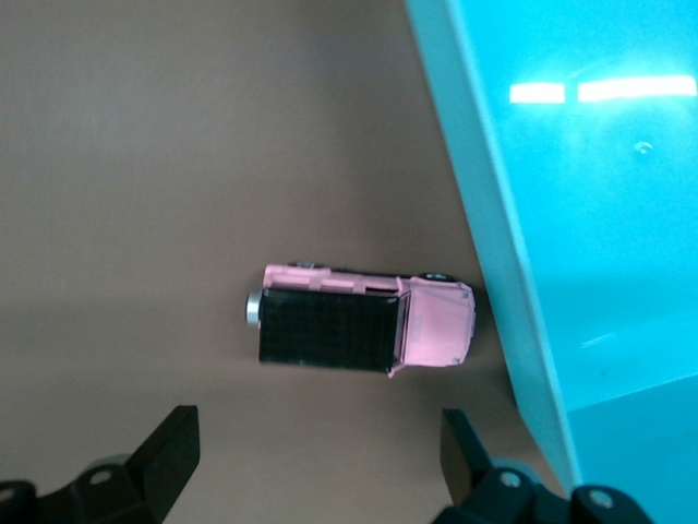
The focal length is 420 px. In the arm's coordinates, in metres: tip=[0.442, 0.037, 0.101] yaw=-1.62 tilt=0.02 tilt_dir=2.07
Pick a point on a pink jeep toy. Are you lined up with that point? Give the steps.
Pink jeep toy: pixel (319, 316)
Going straight down, the gripper lands at: (332, 358)
Offset right in the image ≈ -0.007 m
Offset up in the image ≈ 0.024 m
Image right, in the arm's axes = (cos(yaw), sin(yaw)) = (cos(-1.62), sin(-1.62)) = (-0.049, -0.999)
Image up, in the arm's axes = (-sin(yaw), cos(yaw)) = (0.999, -0.049)
Move = offset right × image right + offset up × image up = -0.007 × (-0.049, -0.999) + 0.024 × (0.999, -0.049) = (0.024, 0.006) m
New position = tip + move = (0.442, 0.037) + (0.024, 0.006) = (0.466, 0.043) m
Distance to move = √(0.024² + 0.006²) = 0.025 m
Lined up (within 0.02 m)? 0.025 ≥ 0.02, so no
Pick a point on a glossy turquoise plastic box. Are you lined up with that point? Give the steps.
Glossy turquoise plastic box: pixel (575, 169)
Going straight down, the gripper lands at: (332, 358)
Offset right in the image ≈ 0.146 m
Offset up in the image ≈ 0.102 m
Image right, in the arm's axes = (cos(yaw), sin(yaw)) = (cos(-1.62), sin(-1.62)) = (-0.049, -0.999)
Image up, in the arm's axes = (-sin(yaw), cos(yaw)) = (0.999, -0.049)
Move = offset right × image right + offset up × image up = 0.146 × (-0.049, -0.999) + 0.102 × (0.999, -0.049) = (0.095, -0.151) m
New position = tip + move = (0.442, 0.037) + (0.095, -0.151) = (0.537, -0.114) m
Distance to move = √(0.095² + (-0.151)²) = 0.178 m
Lined up (within 0.02 m)? 0.178 ≥ 0.02, so no
